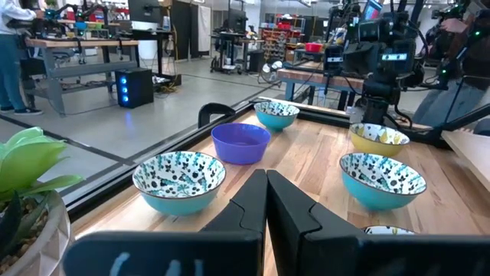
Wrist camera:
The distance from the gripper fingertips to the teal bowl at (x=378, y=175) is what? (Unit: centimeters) 37.7 centimeters
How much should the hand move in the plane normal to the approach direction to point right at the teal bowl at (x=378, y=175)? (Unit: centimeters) right by 21.2 centimeters; down by 14.2 centimeters
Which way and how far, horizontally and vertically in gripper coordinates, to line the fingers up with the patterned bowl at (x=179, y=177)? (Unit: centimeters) left by 11.3 centimeters; down by 12.6 centimeters
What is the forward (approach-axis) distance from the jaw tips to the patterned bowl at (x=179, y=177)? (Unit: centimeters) 23.9 centimeters
